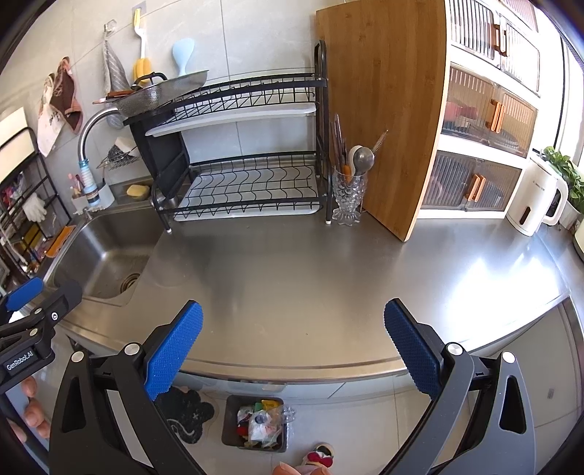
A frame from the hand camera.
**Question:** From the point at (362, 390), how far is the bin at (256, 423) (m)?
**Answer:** 0.369 metres.

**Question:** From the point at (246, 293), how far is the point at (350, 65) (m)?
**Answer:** 0.508 metres.

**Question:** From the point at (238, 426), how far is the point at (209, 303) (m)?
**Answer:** 0.577 metres.

